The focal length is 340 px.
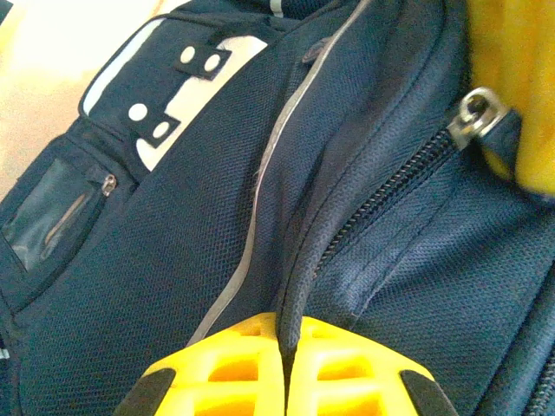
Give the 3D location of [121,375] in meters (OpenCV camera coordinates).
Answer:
(-0.060, 0.065, 0.133)

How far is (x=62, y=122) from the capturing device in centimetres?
40.9

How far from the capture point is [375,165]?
0.092m

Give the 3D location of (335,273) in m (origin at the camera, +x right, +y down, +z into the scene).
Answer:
(0.016, 0.017, 0.094)

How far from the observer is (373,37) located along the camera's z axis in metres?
0.119

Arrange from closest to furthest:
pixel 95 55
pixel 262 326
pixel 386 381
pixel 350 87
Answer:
pixel 386 381, pixel 262 326, pixel 350 87, pixel 95 55

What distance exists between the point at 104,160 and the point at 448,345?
248mm

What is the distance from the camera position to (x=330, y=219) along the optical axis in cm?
8.7

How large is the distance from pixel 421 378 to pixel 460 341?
0.033 m

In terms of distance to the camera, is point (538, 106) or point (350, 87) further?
point (350, 87)

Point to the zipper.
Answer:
[390,185]

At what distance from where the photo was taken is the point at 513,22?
81 millimetres

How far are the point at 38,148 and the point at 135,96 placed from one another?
220 millimetres

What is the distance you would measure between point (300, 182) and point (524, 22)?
0.224ft

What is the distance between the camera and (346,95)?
0.373 ft

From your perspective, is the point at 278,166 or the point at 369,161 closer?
the point at 369,161

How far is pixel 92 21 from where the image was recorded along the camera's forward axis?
41.2 centimetres

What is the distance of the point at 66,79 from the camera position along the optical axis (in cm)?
40.3
